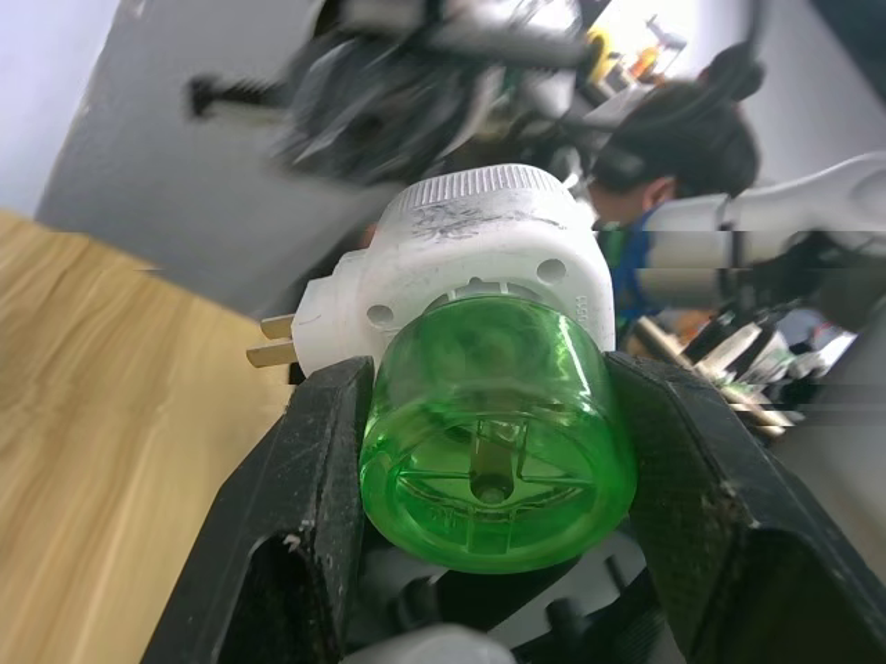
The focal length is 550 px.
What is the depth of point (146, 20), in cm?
58.5
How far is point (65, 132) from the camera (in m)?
0.614
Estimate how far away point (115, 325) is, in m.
0.454
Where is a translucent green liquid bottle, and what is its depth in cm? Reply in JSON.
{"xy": [496, 462], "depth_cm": 8.3}
